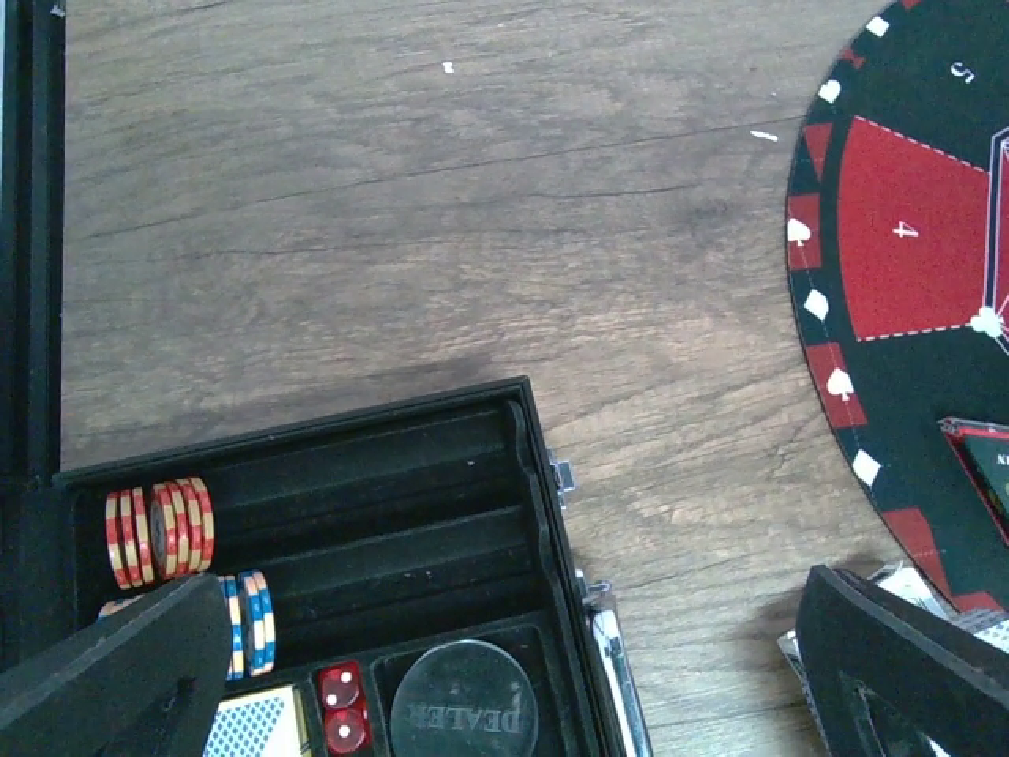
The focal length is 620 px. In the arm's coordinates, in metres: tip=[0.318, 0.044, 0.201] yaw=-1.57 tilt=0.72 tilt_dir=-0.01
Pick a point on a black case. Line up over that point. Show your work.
Black case: pixel (401, 527)
Where the gripper would land: (512, 582)
Offset right in the picture ≈ -0.049 m
Offset up in the picture ≈ 0.023 m
Picture right, in the arm's axes = (cos(yaw), sin(yaw)) = (cos(-1.57), sin(-1.57)) = (0.001, -1.000)
Picture up, in the arm's axes = (-sin(yaw), cos(yaw)) = (1.000, 0.001)
Move = offset right · picture right + offset up · picture up = -0.049 · (0.001, -1.000) + 0.023 · (1.000, 0.001) = (0.023, 0.049) m
Goal = tip + move = (0.318, 0.044) + (0.023, 0.049) = (0.341, 0.093) m
Distance to move = √(0.023² + 0.049²) = 0.054 m
Already lined up (within 0.02 m)? 0.054 ≥ 0.02, so no
